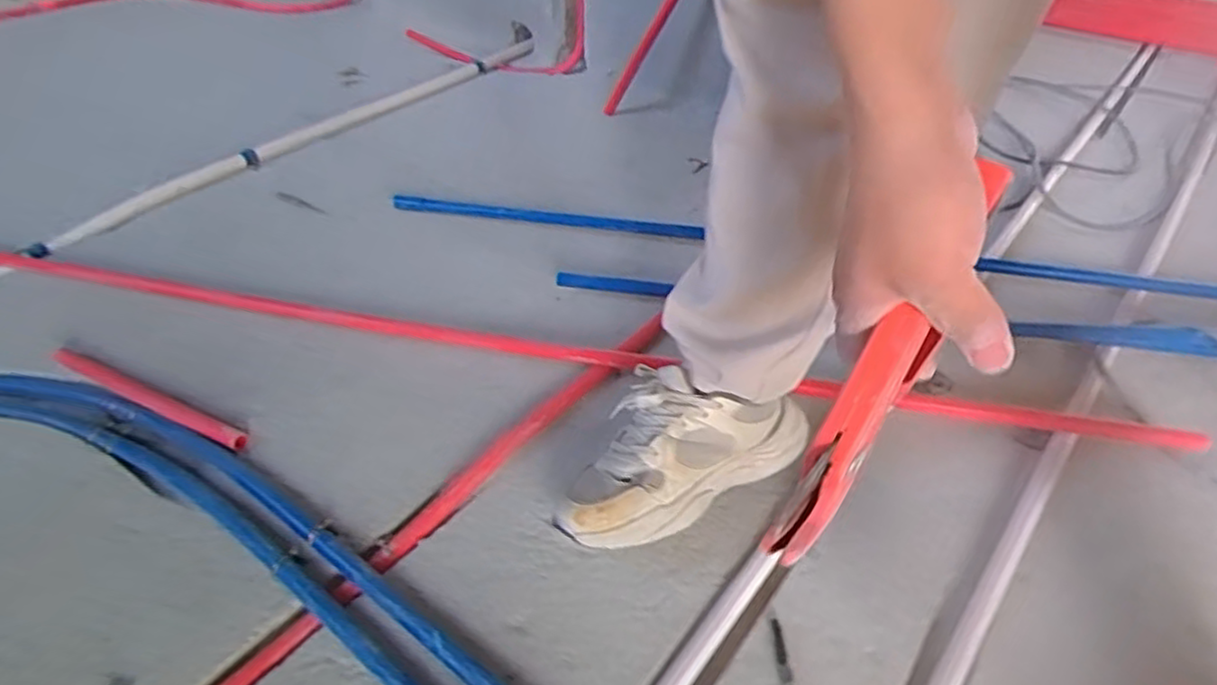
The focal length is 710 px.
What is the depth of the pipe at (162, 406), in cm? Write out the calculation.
Edges: (55, 352), (246, 445)
Real size ~ 24.6 cm
Size in the image = sqrt((246 - 55)**2 + (445 - 352)**2) = 212 px
Depth = focal length * real size / size in the image = 710 * 24.6 / 212 = 82.4 cm
